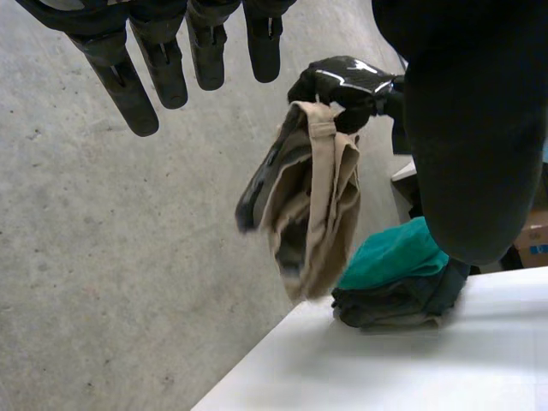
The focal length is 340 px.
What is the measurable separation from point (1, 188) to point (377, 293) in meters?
0.627

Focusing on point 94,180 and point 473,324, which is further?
point 94,180

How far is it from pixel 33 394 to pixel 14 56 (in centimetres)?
55.0

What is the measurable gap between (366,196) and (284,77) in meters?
0.600

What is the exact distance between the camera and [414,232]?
0.544 meters

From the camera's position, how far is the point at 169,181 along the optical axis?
0.742m

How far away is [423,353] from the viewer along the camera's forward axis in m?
0.509

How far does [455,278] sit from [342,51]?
1442 mm

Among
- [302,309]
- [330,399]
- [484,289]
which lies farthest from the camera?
[302,309]

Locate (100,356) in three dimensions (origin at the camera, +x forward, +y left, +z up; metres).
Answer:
(0.552, 0.288, -0.246)

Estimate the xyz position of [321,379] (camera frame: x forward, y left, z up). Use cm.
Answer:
(55.1, -7.7, -28.3)

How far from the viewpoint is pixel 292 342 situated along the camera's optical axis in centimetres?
72.6

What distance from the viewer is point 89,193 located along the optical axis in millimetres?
608

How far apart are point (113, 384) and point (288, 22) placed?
135.1 centimetres

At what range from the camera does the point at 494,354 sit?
0.447 meters

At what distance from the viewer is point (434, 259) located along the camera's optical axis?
0.527 meters

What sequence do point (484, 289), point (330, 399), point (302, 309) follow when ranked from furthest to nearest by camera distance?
point (302, 309), point (484, 289), point (330, 399)

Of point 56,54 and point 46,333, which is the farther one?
point 56,54

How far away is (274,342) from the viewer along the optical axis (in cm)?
77.0

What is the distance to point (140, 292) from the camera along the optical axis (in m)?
0.628

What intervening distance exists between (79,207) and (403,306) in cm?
58.6

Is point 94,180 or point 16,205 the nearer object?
point 16,205

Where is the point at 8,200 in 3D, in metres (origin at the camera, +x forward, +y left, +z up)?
(0.516, 0.412, 0.012)
